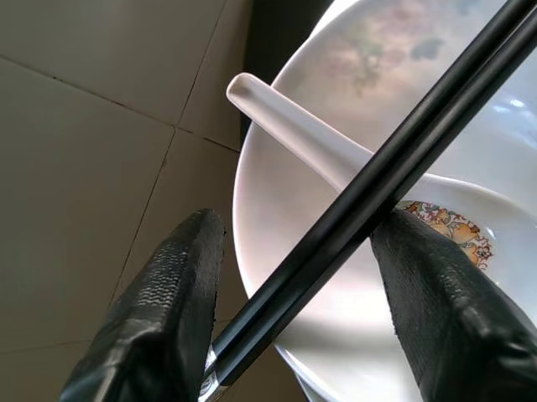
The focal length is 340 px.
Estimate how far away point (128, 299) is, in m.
0.062
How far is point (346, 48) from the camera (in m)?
0.153
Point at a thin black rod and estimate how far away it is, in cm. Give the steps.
Pixel: (413, 148)
Opposite edges: (358, 176), (393, 205)
Apparent size = sqrt((393 - 358)^2 + (205 - 176)^2) = 45 px
Real size: about 1.3 cm
Depth = focal length * real size / apparent size = 340 * 1.3 / 45 = 9.8 cm
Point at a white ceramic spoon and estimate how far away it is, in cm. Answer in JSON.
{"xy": [323, 148], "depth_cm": 13.9}
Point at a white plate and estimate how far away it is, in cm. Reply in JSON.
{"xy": [340, 343], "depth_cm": 13.1}
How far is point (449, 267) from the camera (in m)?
0.066
